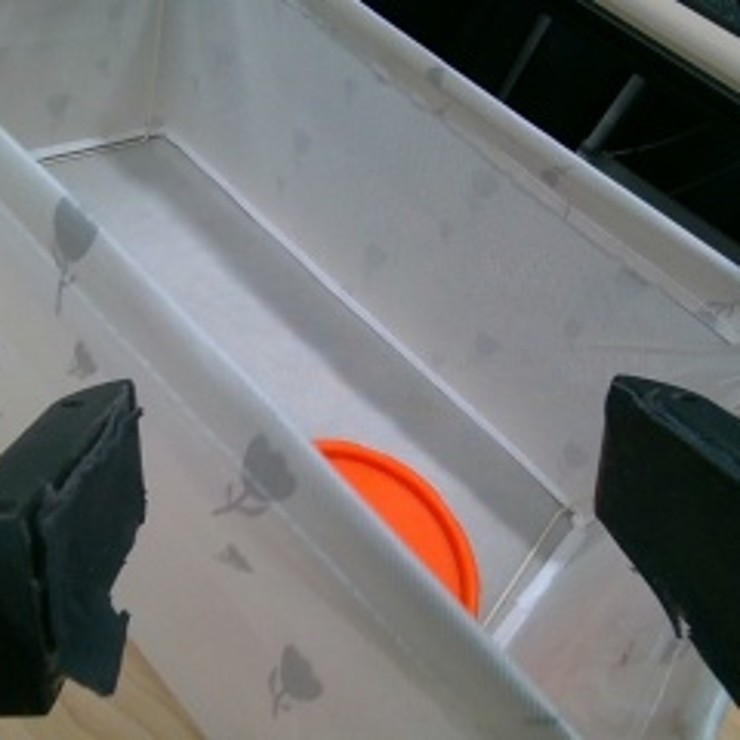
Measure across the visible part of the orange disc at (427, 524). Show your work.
Real size ≈ 10.5 cm
Endpoints: (350, 442), (477, 577)
Size in pixels = √((477 - 350)² + (577 - 442)²) = 185 px
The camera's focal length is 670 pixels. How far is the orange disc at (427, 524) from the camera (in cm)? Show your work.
Depth = focal length × real size / size in pixels = 670 × 10.5 / 185 = 38.0 cm
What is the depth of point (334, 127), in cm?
46.1
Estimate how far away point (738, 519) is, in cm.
7.1
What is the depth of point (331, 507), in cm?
16.9
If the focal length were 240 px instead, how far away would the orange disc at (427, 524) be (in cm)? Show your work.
Depth = focal length × real size / size in pixels = 240 × 10.5 / 185 = 13.6 cm
